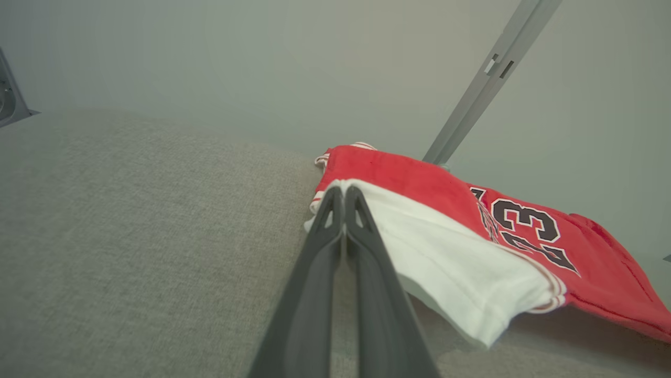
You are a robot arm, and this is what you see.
**Find the depth of the grey metal bar located at [487, 74].**
The depth is 488 mm.

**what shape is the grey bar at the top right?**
long, straight and narrow

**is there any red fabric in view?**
yes, there's a red piece of fabric lying on the grey surface.

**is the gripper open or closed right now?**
closed, fingertips together

